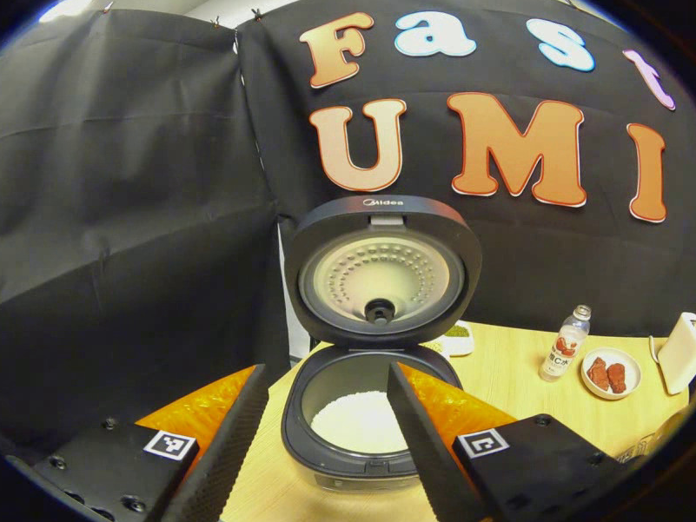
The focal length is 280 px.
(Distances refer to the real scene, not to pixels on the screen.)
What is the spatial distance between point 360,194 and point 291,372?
0.600 meters

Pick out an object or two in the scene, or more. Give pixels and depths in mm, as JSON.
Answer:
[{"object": "rice cooker", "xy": [365, 428], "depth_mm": 340}]

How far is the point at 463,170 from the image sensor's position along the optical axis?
24.48 inches

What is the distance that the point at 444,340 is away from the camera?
0.622 m

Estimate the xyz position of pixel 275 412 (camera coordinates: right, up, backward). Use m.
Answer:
(-0.132, -0.331, -0.443)

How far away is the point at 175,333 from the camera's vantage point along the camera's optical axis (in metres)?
0.667

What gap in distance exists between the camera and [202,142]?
714 millimetres

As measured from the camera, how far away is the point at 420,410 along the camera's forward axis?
3.86 inches

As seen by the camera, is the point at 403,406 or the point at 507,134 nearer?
the point at 403,406

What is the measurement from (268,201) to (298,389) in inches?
33.52

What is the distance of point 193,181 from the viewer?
2.289ft

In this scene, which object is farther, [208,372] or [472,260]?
[208,372]

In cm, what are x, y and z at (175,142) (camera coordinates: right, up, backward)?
(-49.4, 39.4, -62.2)

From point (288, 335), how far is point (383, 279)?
1122mm

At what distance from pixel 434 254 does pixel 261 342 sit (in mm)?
1054

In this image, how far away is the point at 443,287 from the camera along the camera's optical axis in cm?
32.4

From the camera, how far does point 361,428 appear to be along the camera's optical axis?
0.340 metres

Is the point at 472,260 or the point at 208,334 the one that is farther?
the point at 208,334
